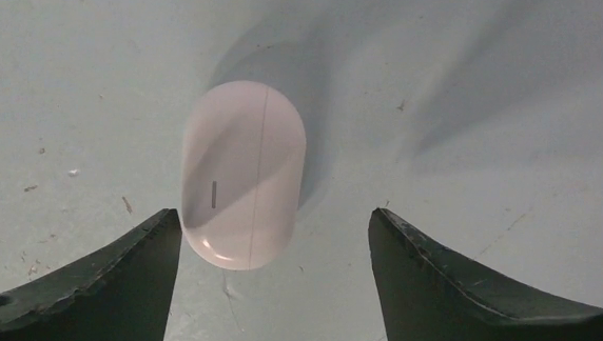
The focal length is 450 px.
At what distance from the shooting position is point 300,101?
153mm

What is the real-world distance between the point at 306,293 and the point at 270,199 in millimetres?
61

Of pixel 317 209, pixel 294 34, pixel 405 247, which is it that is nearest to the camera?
pixel 405 247

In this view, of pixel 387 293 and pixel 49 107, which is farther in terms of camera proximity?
pixel 49 107

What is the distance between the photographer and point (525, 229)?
17.6 centimetres

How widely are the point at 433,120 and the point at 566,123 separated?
0.045 meters

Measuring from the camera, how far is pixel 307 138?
0.521 feet

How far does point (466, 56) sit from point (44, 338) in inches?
5.43

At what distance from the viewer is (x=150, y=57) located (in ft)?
0.480

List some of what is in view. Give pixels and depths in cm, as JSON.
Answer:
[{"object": "charging case", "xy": [244, 175], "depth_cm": 14.0}]

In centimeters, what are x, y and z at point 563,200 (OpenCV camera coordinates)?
(9.5, 1.1, 17.1)

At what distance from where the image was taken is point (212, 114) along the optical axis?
13.7 cm

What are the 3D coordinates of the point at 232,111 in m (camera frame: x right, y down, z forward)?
(-0.021, -0.018, 0.137)

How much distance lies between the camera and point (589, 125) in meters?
0.159

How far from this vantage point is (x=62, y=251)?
0.178m

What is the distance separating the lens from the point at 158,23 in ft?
0.465

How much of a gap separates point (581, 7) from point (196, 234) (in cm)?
14.0

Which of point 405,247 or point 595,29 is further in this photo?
point 595,29
